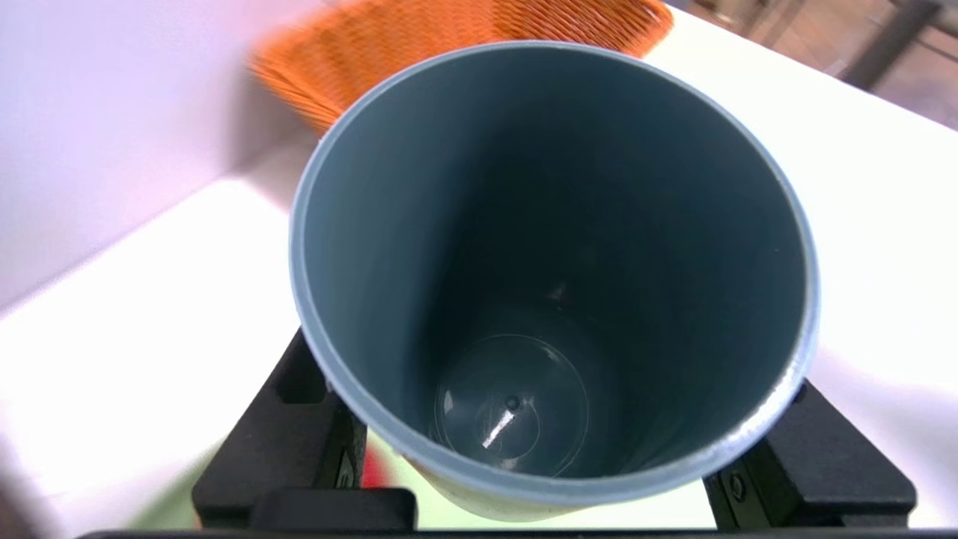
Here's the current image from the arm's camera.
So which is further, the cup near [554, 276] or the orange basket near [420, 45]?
the orange basket
